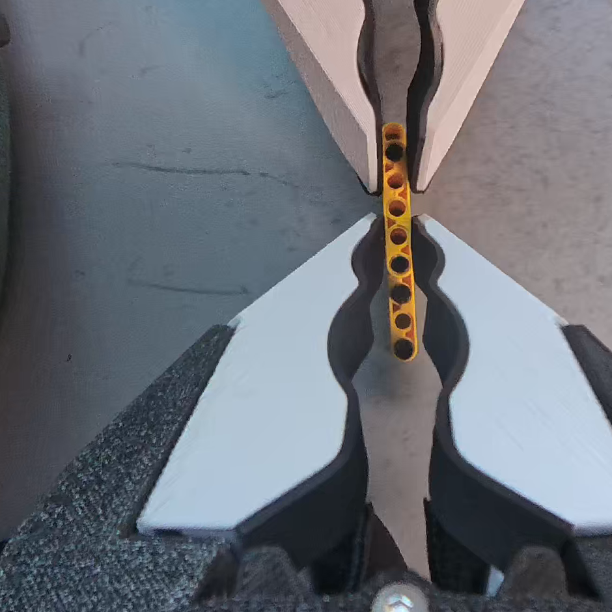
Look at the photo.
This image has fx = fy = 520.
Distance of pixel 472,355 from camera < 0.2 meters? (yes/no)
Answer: yes
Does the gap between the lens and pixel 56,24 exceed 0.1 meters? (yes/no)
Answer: yes
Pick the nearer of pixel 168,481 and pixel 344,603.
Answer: pixel 344,603
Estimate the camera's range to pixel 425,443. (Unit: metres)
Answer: approx. 0.16 meters
